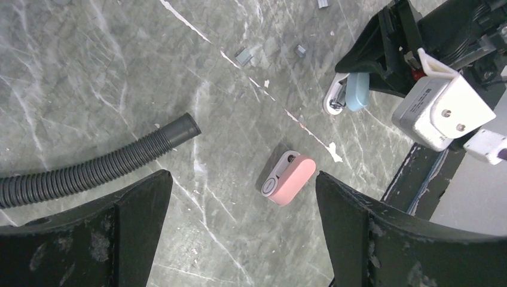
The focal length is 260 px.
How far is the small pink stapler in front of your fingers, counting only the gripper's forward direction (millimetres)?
76 millimetres
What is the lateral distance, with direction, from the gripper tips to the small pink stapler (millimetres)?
49 millimetres to the right
